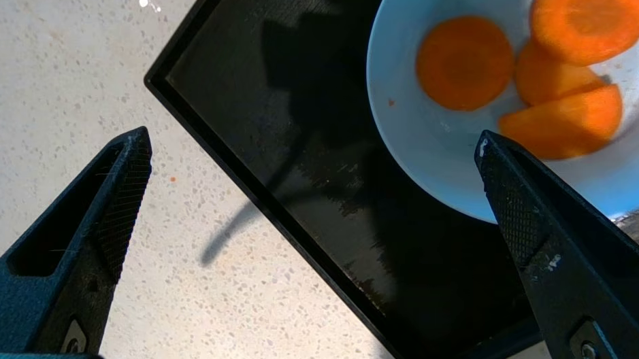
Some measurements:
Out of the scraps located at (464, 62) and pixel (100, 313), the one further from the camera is the scraps located at (464, 62).
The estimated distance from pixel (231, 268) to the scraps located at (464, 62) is 20.3 cm.
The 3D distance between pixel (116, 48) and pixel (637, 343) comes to 30.1 cm.
